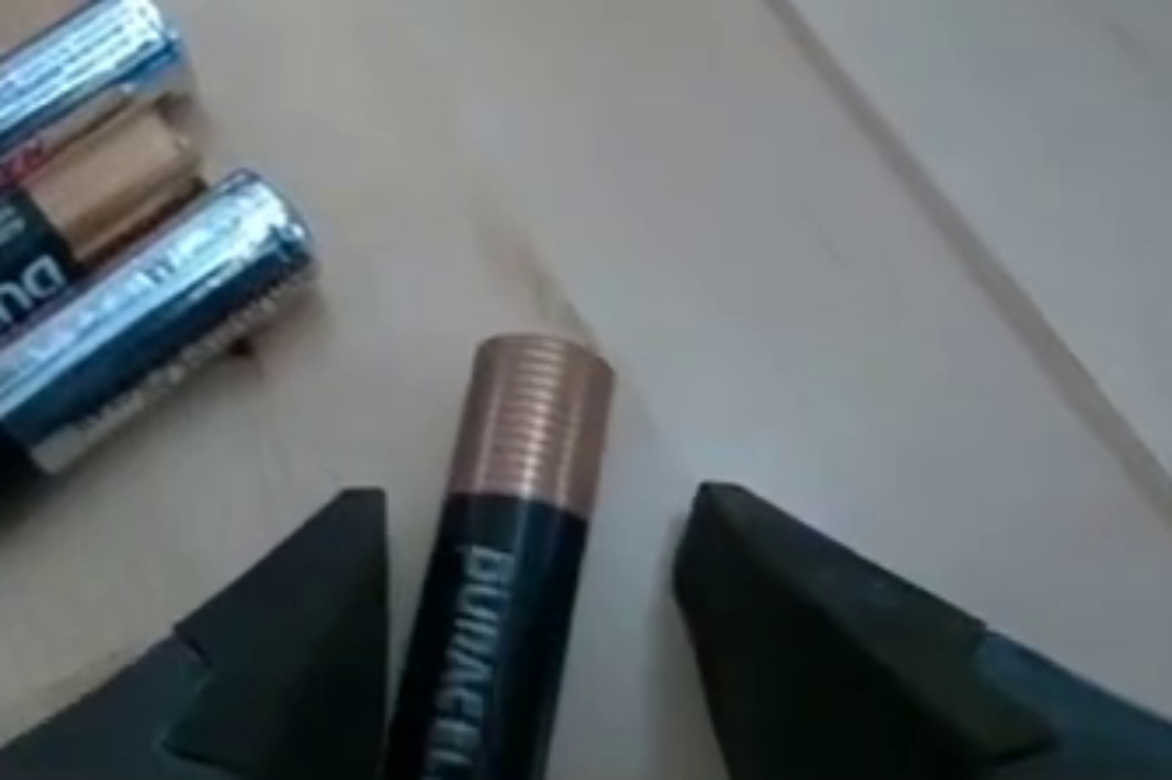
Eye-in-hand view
Which is nearer in depth, the Duracell battery at (92, 68) or the black-and-copper battery at (481, 673)?

the black-and-copper battery

What's the actual width across the copper-topped battery at (537, 396)?

0.5 in

